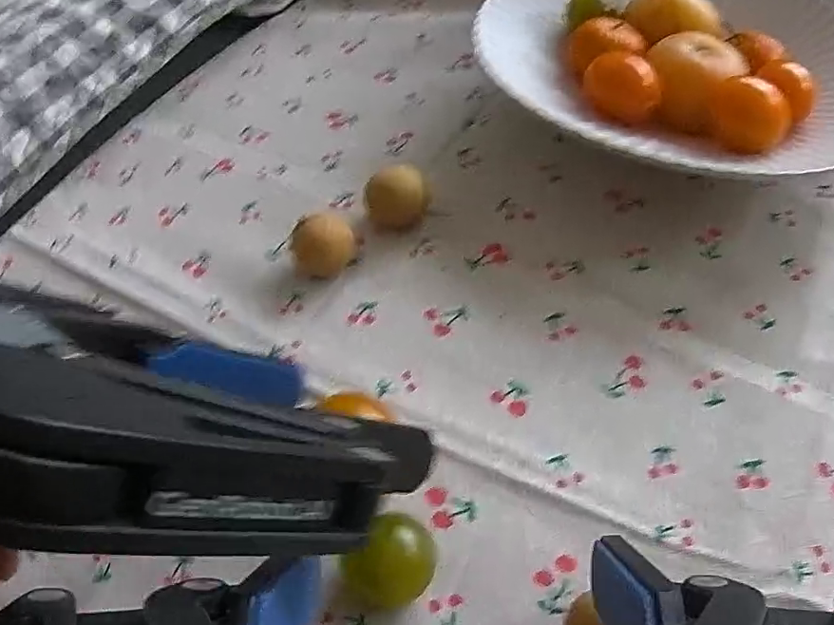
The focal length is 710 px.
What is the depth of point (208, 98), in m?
0.369
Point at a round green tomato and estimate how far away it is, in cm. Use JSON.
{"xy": [389, 571], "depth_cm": 19.3}
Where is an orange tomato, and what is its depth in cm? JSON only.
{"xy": [621, 82], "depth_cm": 27.3}
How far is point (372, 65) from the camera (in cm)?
37.0
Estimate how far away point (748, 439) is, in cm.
22.4
